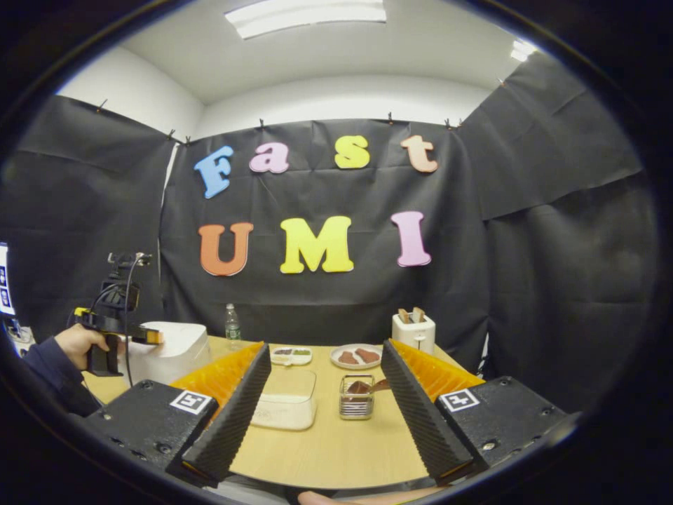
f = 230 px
What depth does the camera see the surface at (x=328, y=341) at? Roughly is fine.
100 cm.
Find the real distance, not the image one, between the surface at (x=328, y=341) and the surface at (x=395, y=360). Roughly is fine.
97 cm.
Compute the norm of the vector from the surface at (x=458, y=257) to the surface at (x=306, y=306). Roughly is fine.
82 cm.
I'm trying to figure out how much farther back the surface at (x=309, y=318) is than the surface at (x=395, y=360). Any idea? Roughly is fine.
89 cm.
how far apart the surface at (x=378, y=199) and the surface at (x=309, y=318)
Roughly is fine.
75 cm.
camera to the surface at (x=448, y=156) distance pls
Roughly is fine.
109 cm.
